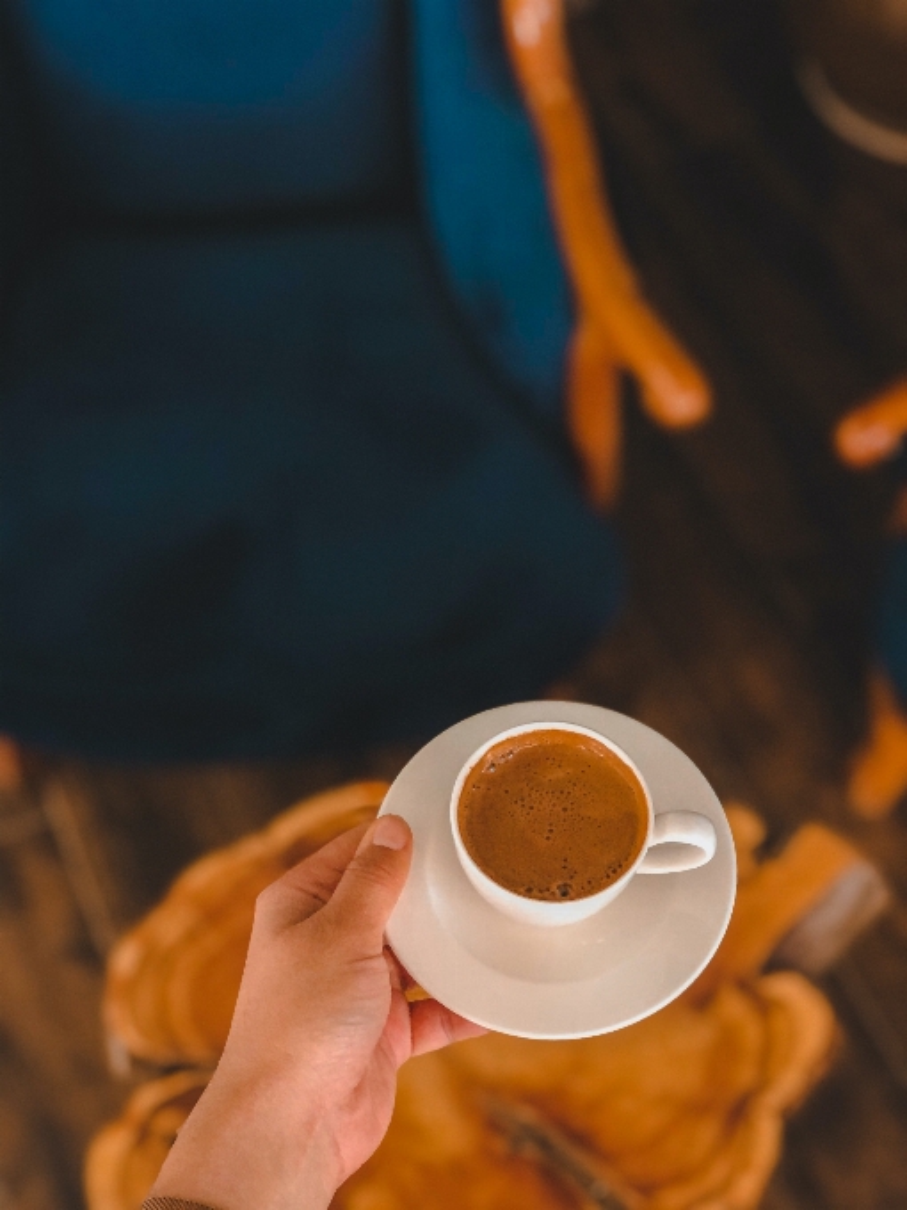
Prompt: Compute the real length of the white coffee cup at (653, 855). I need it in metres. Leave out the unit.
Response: 0.087

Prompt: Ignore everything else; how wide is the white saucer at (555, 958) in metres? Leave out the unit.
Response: 0.116

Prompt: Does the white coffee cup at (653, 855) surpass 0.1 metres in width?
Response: No.

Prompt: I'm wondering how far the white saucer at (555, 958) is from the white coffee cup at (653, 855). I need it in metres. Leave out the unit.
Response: 0.052

